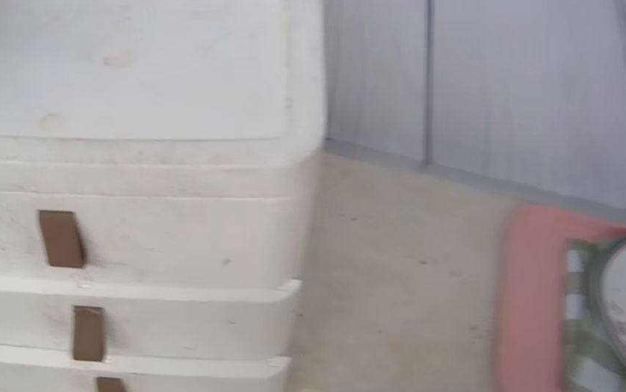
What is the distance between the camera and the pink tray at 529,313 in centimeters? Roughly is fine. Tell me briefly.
49 centimeters from the camera.
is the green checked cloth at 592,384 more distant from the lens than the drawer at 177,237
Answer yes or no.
Yes
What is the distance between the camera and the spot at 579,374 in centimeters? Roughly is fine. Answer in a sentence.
The depth is 44 centimeters.
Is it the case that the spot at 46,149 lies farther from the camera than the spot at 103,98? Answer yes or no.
No
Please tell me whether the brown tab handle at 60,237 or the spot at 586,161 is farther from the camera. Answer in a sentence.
I think the spot at 586,161.
